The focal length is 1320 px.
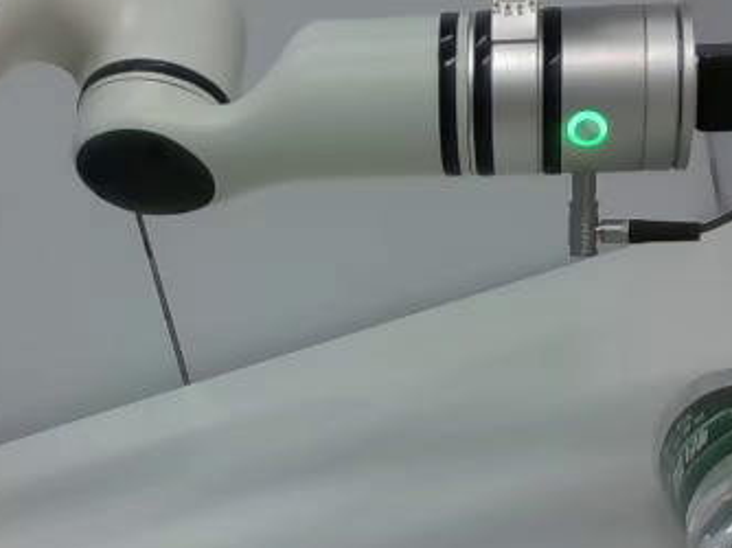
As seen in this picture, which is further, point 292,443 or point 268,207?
point 268,207

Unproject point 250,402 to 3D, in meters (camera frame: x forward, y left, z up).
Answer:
(0.797, 0.069, -0.078)

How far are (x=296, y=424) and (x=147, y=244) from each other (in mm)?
192

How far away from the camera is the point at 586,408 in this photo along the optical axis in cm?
65.6

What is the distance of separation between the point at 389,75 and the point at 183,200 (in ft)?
0.304

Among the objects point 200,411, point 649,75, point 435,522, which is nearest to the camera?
point 649,75

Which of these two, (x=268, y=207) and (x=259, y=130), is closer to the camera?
(x=259, y=130)

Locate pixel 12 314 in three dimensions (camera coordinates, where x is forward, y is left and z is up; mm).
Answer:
(843, 227, -26)

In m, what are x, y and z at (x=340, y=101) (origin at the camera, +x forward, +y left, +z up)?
(0.445, 0.008, 0.058)

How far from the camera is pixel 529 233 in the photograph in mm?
939

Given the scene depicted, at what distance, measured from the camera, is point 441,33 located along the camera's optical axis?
0.442m

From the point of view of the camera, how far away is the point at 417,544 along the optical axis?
545mm

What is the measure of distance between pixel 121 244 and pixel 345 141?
0.435 metres

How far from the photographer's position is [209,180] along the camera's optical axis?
1.542 ft

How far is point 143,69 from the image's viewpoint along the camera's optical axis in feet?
1.550

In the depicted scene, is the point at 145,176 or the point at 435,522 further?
the point at 435,522

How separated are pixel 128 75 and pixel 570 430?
0.282 metres

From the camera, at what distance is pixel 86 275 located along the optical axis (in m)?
0.853

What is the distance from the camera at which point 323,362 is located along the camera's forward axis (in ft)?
2.777

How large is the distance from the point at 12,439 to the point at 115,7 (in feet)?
1.461

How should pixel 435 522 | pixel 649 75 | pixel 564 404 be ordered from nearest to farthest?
pixel 649 75 < pixel 435 522 < pixel 564 404

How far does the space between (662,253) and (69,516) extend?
456mm

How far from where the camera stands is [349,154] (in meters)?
0.453
